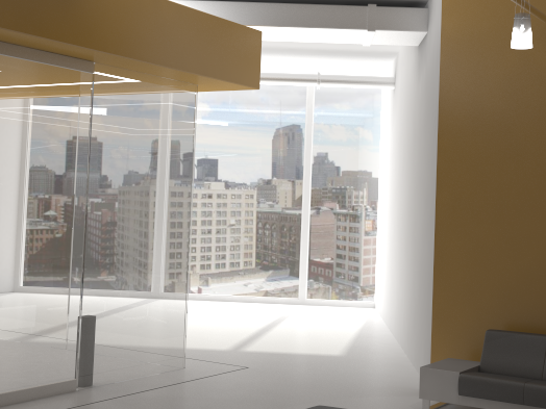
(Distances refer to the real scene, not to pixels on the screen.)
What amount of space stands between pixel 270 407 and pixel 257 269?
9328mm

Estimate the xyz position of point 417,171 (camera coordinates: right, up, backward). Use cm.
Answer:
(185, 43, -1181)

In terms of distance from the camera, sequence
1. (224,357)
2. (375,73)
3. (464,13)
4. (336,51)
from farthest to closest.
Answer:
(375,73) > (336,51) > (224,357) > (464,13)

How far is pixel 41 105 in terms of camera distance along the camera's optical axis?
28.6 ft

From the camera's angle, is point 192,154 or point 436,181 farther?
point 192,154

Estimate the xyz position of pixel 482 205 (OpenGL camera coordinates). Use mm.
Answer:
(2211, -9, -9736)

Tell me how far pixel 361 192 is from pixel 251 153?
228cm

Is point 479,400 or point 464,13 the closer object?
point 479,400

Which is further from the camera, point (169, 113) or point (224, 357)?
point (224, 357)

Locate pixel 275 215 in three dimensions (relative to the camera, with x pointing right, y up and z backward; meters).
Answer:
(0.05, -0.22, -18.17)

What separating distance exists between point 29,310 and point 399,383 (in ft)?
13.6

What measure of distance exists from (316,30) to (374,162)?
698 cm

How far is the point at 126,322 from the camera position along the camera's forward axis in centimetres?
985

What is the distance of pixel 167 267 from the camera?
10393mm

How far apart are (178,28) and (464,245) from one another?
379 cm

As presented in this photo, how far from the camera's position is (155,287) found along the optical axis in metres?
10.2

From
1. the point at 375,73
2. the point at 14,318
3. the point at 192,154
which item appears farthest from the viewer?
the point at 375,73

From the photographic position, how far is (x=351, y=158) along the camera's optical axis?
713 inches

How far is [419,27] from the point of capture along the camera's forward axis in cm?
1119

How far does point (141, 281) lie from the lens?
32.9ft

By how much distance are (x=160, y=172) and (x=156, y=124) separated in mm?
534

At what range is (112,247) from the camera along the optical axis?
31.5 feet

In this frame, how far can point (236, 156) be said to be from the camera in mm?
18195
